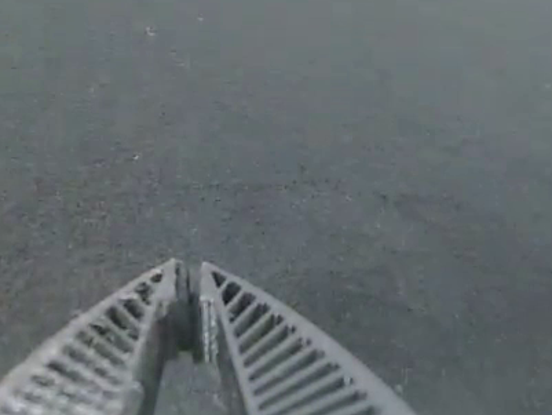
measured depth of point column 454, row 66	265 mm
3D distance between point column 454, row 66 and point column 314, row 364	198 mm
point column 375, row 149 distance to camera	239 mm
point column 424, row 338 camera range	198 mm
